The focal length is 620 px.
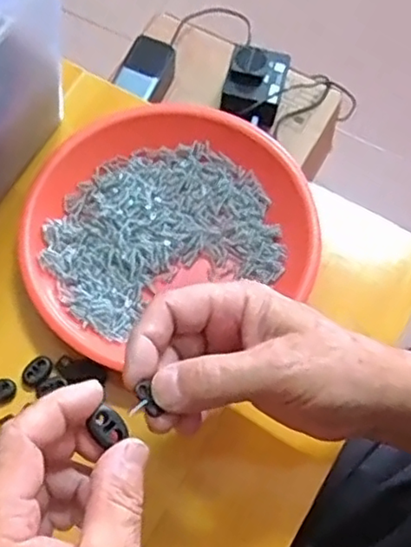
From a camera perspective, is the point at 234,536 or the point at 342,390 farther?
the point at 234,536

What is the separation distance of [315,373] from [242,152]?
0.696 feet

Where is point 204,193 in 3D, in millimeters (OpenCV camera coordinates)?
(-2, -56, 445)

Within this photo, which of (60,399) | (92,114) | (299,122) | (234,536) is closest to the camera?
(60,399)

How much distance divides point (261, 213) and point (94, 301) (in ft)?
0.431

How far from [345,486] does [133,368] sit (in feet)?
0.754

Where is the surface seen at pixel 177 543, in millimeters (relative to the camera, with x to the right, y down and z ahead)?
(-17, 162, 360)

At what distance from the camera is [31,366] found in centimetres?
39.2

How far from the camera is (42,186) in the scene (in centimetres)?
42.6

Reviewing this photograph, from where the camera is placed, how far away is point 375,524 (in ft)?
1.442

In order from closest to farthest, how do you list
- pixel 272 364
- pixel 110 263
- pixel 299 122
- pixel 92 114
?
pixel 272 364 → pixel 110 263 → pixel 92 114 → pixel 299 122

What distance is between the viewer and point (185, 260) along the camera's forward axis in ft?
1.407

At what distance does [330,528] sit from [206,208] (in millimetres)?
243

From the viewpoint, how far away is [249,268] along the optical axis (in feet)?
1.397

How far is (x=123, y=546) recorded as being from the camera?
234 mm

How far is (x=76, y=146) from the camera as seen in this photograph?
0.440 m

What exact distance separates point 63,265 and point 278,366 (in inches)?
7.50

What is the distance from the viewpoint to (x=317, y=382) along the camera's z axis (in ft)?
0.921

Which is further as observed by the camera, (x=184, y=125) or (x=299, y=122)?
(x=299, y=122)

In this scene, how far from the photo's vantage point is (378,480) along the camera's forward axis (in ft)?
1.467

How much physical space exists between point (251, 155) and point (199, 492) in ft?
0.756

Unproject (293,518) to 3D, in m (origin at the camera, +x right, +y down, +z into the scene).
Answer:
(0.057, 0.160, 0.399)

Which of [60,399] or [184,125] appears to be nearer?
[60,399]
